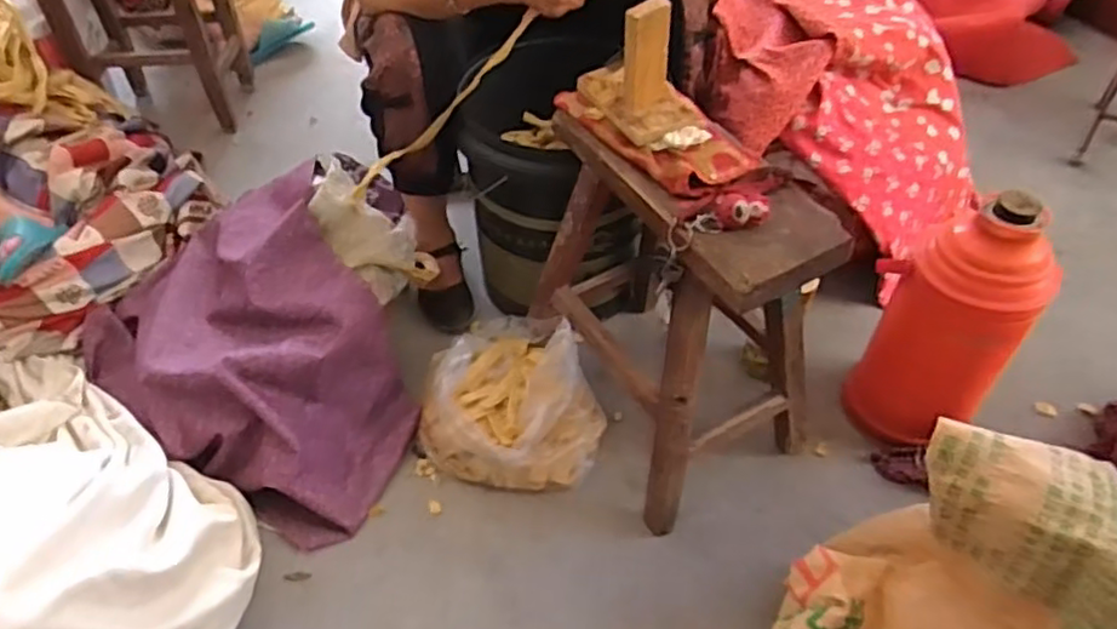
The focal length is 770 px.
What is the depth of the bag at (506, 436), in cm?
110.6
